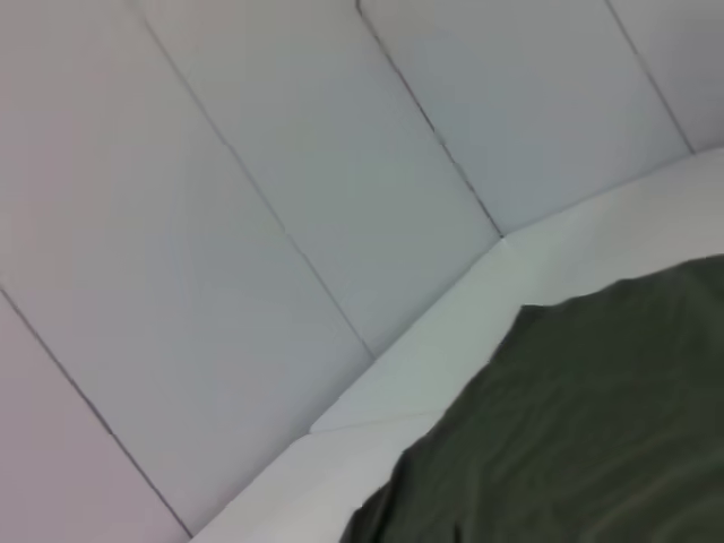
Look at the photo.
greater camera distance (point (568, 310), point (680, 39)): Point (680, 39)
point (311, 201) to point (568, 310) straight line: 20.7 in
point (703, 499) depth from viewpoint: 15.0 in
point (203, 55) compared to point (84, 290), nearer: Point (84, 290)
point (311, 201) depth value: 44.6 in
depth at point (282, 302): 41.7 in
